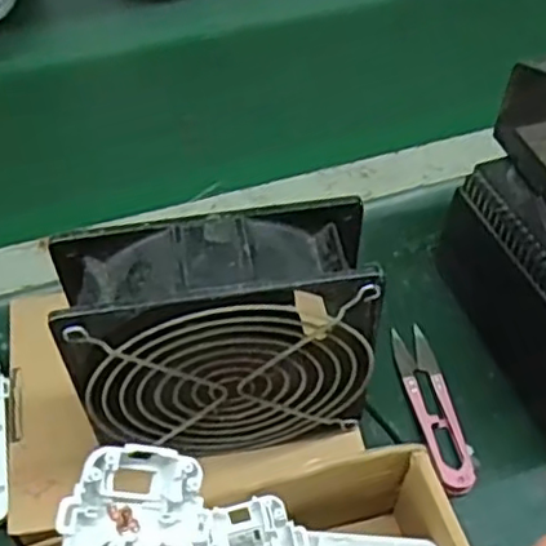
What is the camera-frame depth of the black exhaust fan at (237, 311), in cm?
32.3
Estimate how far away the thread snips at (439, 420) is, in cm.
43.1
